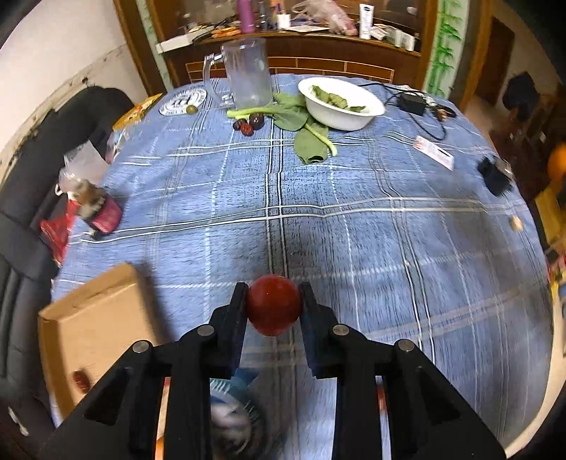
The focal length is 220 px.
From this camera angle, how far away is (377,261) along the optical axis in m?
0.223

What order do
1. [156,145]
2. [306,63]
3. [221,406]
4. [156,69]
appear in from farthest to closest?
[156,69] → [306,63] → [156,145] → [221,406]

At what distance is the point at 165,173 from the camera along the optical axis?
0.305m

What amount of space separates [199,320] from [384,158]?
335 millimetres

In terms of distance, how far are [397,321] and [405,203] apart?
152 millimetres

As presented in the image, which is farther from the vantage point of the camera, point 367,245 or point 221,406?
point 367,245

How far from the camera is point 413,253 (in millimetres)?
226

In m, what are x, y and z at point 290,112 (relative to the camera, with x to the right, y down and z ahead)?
(0.015, -0.201, 0.339)

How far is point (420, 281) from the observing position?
0.684 ft

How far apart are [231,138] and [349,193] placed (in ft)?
0.704

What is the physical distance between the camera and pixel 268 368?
175 millimetres

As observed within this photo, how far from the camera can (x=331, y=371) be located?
0.216ft

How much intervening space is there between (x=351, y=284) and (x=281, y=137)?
251 millimetres

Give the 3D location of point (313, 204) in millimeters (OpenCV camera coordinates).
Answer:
(37, -31, 261)

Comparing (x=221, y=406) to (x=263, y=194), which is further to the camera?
(x=263, y=194)

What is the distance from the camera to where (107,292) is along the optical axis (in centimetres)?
19.8

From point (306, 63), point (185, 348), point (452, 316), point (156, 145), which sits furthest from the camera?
point (306, 63)

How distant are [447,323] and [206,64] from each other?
1.673 ft

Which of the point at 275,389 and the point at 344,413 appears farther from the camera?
the point at 275,389

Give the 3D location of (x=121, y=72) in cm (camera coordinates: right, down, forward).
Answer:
(-100.1, -100.6, 81.9)

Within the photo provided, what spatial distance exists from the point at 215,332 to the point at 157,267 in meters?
0.197

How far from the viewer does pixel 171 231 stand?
9.93 inches

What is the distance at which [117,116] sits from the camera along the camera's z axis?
0.803 metres
